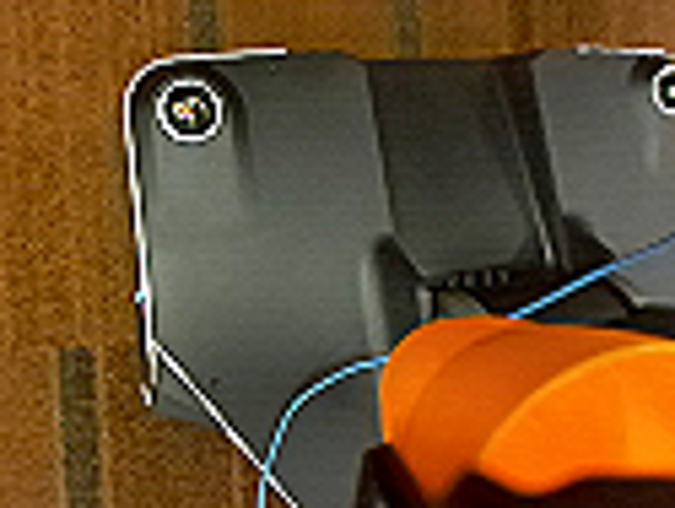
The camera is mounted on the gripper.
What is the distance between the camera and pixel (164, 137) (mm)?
Around 403 mm.
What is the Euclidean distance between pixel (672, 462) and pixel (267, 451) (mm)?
321 mm or so.
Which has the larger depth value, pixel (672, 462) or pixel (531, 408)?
Pixel (672, 462), it's more distant.
